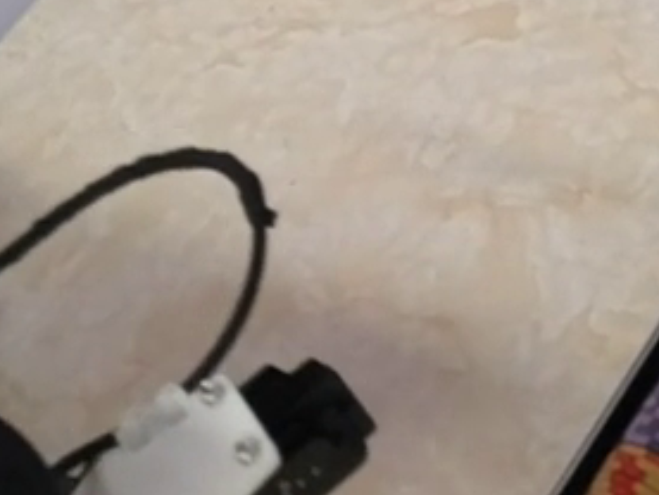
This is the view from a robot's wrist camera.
Going straight from the surface at (243, 227) to the surface at (543, 346) covers 17 centimetres.
The direct distance between the surface at (210, 255) and the surface at (519, 153) works out to 15 centimetres.
In the depth comparison of the surface at (24, 63) and the surface at (543, 346), the closer one is the surface at (543, 346).
From the viewpoint of this photo, the surface at (108, 346) is 55 centimetres away.
The surface at (108, 346) and the surface at (24, 63) are 25 centimetres apart.
The z-distance from the camera to the surface at (243, 227) is 56 centimetres.
In camera coordinates, the surface at (436, 132) has a depth of 54 centimetres.
